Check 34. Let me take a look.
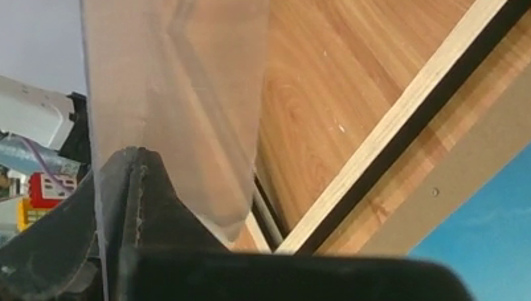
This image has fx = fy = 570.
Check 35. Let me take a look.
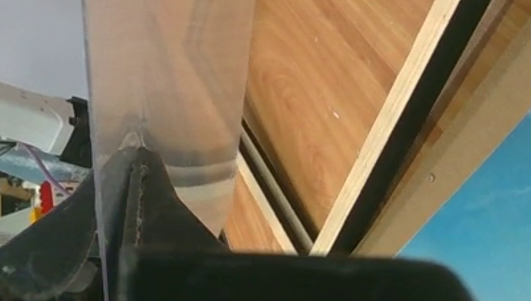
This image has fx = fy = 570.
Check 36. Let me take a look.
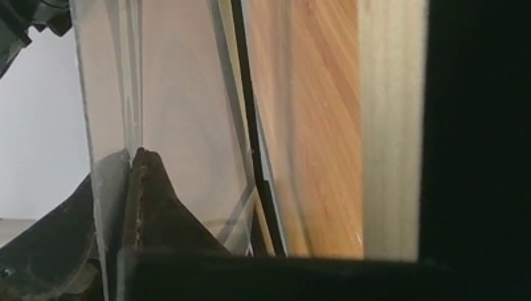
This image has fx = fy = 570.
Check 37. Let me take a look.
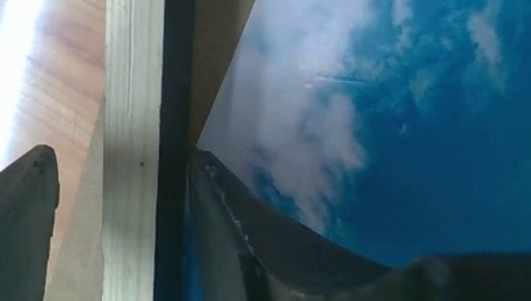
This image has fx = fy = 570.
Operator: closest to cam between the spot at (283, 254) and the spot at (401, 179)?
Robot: spot at (283, 254)
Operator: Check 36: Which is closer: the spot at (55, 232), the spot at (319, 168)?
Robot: spot at (55, 232)
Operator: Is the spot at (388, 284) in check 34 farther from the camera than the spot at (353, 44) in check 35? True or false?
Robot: false
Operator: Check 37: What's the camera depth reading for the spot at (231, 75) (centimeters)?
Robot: 14.3
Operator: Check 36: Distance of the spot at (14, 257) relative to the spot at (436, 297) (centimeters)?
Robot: 5.8
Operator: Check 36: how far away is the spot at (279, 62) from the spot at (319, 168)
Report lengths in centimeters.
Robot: 14.5
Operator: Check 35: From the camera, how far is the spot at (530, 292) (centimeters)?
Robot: 30.3
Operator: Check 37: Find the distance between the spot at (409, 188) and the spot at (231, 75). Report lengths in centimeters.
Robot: 4.8
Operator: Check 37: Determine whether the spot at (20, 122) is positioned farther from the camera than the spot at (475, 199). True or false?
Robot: true
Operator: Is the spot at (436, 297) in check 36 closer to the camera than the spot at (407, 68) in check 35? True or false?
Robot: true
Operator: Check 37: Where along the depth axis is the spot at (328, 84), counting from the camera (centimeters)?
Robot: 13.3
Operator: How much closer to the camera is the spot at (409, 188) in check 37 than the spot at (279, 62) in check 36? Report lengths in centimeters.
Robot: 31.5
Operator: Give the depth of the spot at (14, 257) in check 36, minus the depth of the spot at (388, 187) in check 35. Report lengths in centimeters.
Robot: -31.3
